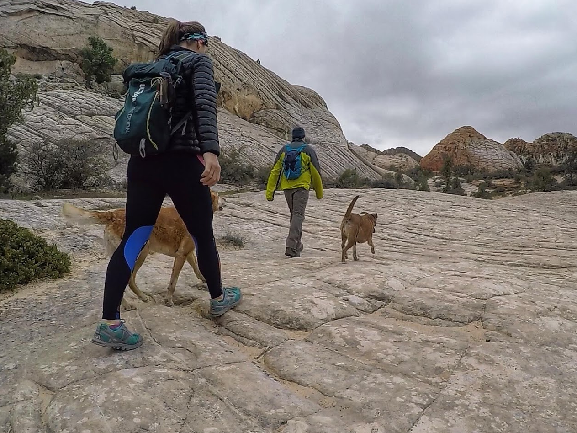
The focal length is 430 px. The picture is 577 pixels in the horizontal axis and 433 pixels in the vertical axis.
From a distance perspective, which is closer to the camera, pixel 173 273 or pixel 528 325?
pixel 528 325

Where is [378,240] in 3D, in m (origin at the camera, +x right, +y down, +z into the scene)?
(1.83, 0.48, 8.80)

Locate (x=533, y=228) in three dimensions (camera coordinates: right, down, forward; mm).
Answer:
(5729, 275, 9957)

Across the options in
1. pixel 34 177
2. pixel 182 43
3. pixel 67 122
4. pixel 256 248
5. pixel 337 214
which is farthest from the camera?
pixel 67 122

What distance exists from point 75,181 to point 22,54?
2691 centimetres

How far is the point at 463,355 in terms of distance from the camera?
9.30ft

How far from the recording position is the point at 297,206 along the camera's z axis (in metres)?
6.65

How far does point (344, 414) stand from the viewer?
7.35ft

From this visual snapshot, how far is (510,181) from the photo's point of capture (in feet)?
95.9

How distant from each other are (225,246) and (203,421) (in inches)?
203

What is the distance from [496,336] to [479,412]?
1056 mm

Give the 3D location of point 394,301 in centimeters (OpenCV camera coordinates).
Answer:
(97, 77, 395)

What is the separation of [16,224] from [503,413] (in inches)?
211

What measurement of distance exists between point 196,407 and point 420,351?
151 centimetres

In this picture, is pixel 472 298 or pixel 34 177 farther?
pixel 34 177

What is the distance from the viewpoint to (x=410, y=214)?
39.9 ft

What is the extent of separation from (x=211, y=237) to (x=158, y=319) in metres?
0.84

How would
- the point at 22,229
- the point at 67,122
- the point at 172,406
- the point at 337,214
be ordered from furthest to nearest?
1. the point at 67,122
2. the point at 337,214
3. the point at 22,229
4. the point at 172,406

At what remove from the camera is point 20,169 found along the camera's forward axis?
16215 mm

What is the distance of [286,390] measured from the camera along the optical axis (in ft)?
8.13

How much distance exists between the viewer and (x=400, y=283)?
4369 millimetres

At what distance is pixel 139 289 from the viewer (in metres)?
4.11

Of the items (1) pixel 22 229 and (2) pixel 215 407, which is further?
(1) pixel 22 229
